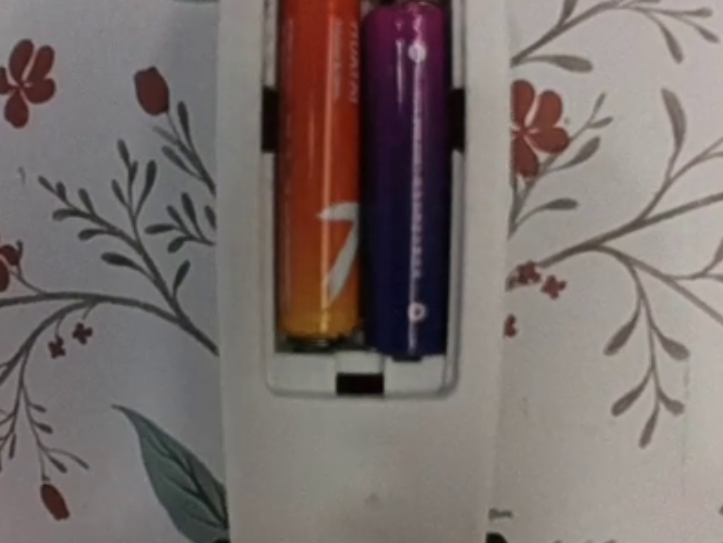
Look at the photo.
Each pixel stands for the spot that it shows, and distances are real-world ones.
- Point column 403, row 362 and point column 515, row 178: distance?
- 4.1 centimeters.
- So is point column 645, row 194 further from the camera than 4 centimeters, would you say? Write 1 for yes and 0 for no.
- 1
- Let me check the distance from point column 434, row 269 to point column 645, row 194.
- 4.9 centimeters.
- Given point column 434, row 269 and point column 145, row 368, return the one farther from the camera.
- Point column 145, row 368.
